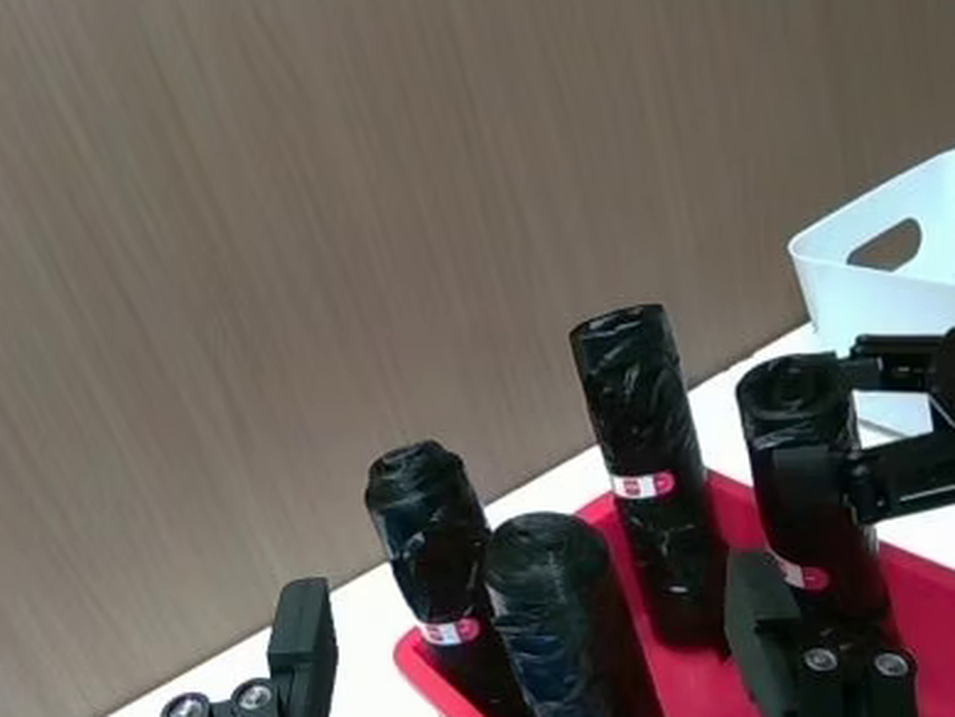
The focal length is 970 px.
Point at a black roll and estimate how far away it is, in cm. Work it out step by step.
Location: (560, 664)
Opposite edges: (519, 685), (642, 644)
Size in pixels = sqrt((642 - 519)^2 + (685 - 644)^2) = 130 px
Actual size ≈ 4.2 cm
Distance from the camera = focal length * actual size / size in pixels = 970 * 4.2 / 130 = 31.3 cm
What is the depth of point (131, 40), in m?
0.497
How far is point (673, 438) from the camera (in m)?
0.438
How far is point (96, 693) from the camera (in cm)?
55.2
